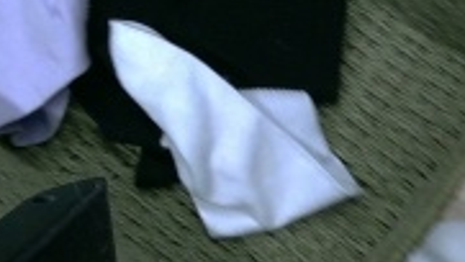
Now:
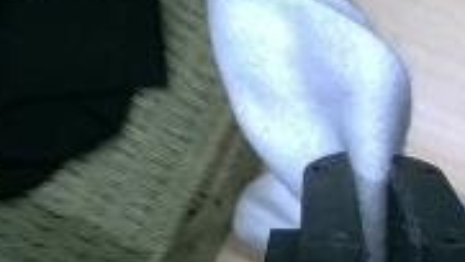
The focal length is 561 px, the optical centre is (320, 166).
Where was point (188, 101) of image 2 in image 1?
[356, 123]
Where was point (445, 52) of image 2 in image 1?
out of view
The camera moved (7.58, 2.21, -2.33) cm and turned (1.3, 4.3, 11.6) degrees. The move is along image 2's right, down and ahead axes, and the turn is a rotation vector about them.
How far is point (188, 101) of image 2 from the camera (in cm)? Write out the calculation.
In image 1: (356, 123)
Lens distortion: small
With the camera's turn undone = (356, 123) rotated by (-1.3, -4.3, -11.6) degrees = (306, 134)
Shift in x = 306 - 188 = 118 px
Pixels from centre = 306 - 320 = -14 px
Depth = (focal length * move right - pixels from centre * move ahead) / shift = (561 * 7.58 - (-14) * (-2.33)) / 118 = (4252.38 - 32.62) / 118 = 4219.76 / 118 = 35.8 cm
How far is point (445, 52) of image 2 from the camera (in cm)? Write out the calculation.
In image 1: out of view, so can't triangulate
Depth ~ 37.0 cm
